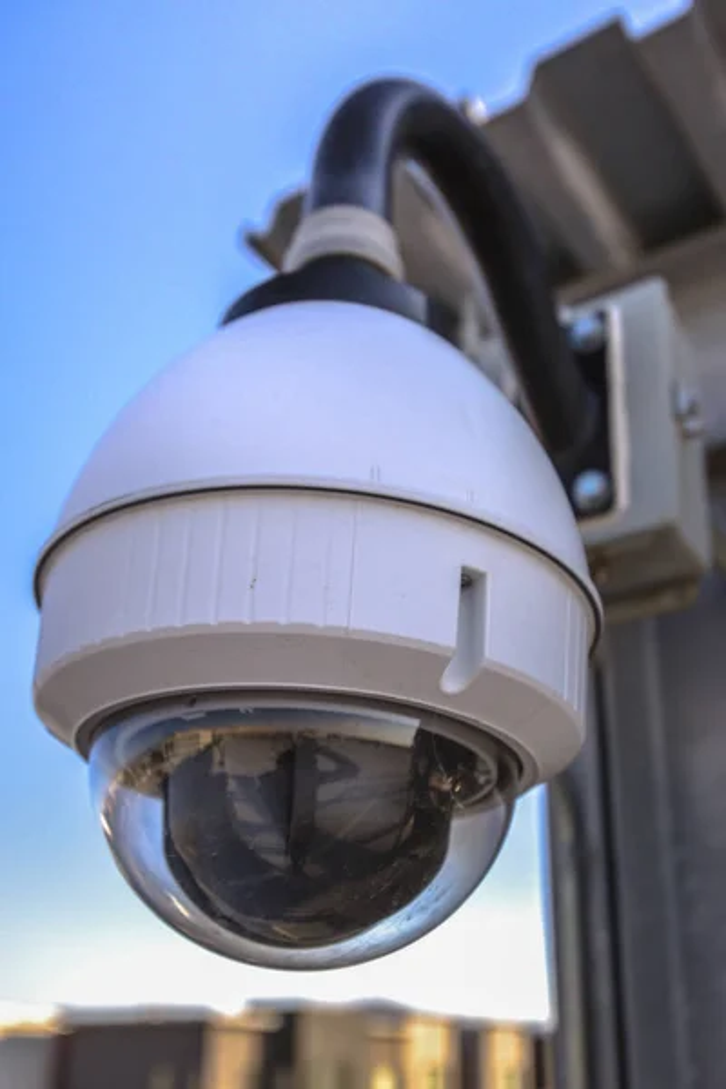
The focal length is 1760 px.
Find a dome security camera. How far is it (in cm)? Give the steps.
Location: (318, 628)
Edges: (282, 962), (347, 258)
Span in pixels = sqrt((347 - 282)^2 + (962 - 258)^2) = 707 px
True span: about 27.0 cm
Distance from the camera = focal length * true span / span in pixels = 1760 * 27.0 / 707 = 67.2 cm
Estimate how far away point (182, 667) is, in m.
0.642
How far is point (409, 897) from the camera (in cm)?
70.2
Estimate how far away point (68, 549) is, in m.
0.685
